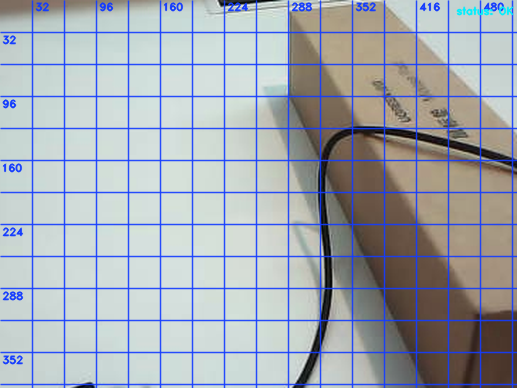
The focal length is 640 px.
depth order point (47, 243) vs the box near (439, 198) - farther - Point (47, 243).
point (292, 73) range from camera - 46.4 centimeters.
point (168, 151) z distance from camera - 42.5 centimeters.
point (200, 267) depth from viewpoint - 33.1 centimeters.
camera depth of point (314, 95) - 40.6 centimeters.
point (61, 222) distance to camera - 36.3 centimeters.
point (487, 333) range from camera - 22.2 centimeters.
